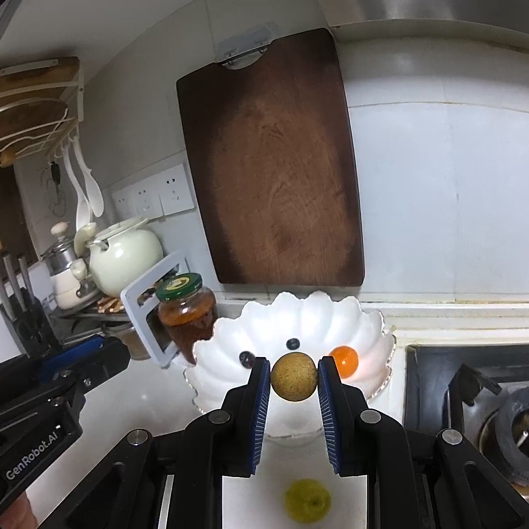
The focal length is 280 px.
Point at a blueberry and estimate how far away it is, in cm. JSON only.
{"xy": [293, 343], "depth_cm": 43.9}
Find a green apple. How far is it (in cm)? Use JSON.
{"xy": [306, 500], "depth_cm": 19.5}
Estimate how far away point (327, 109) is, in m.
0.301
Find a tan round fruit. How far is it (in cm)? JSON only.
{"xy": [294, 375], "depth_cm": 11.4}
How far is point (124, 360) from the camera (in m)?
0.144
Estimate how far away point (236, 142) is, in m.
0.364
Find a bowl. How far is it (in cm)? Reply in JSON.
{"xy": [218, 380], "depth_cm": 37.9}
